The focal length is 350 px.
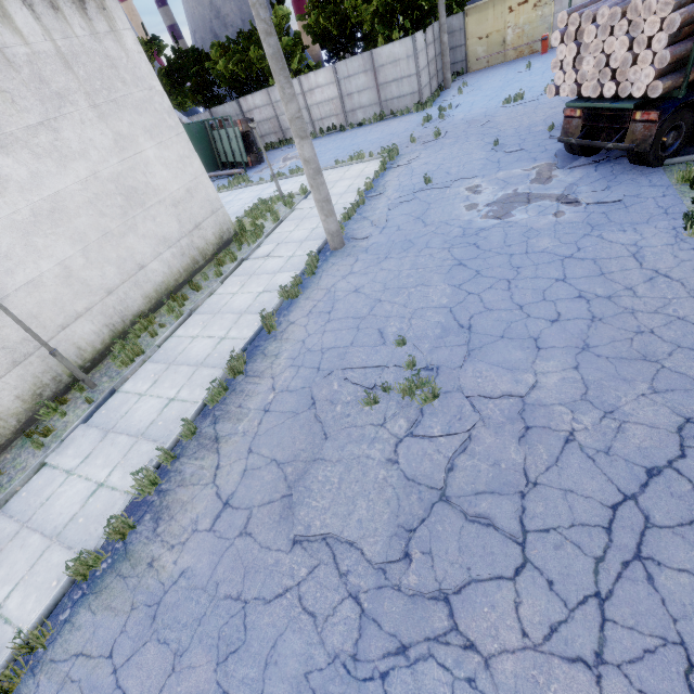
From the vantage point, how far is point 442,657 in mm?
3422

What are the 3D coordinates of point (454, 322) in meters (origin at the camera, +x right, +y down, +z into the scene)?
(2.15, -0.49, 6.90)

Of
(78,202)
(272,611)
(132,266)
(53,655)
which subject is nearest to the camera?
(272,611)

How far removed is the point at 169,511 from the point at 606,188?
12.2 metres

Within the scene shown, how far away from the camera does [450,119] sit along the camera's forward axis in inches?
734

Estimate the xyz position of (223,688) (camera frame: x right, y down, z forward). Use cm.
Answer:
(-133, 367, 374)

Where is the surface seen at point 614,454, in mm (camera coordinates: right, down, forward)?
(3325, 1342, 4316)

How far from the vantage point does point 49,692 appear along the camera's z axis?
4184 millimetres

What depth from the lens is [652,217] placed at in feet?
24.8

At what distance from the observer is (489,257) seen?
820 cm

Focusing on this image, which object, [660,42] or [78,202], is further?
[78,202]

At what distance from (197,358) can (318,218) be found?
298 inches

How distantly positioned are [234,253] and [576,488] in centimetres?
1184

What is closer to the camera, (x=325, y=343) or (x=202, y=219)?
(x=325, y=343)

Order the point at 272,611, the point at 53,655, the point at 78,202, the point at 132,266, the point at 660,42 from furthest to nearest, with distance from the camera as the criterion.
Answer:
the point at 132,266 > the point at 78,202 > the point at 660,42 > the point at 53,655 > the point at 272,611

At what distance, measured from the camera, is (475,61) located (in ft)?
89.3

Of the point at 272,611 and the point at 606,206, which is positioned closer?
the point at 272,611

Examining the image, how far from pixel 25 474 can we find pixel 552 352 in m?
10.3

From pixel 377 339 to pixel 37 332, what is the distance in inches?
331

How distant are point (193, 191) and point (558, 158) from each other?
12244 mm

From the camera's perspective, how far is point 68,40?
29.3ft

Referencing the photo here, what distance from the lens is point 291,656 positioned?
377 centimetres

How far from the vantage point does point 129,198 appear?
10461 millimetres
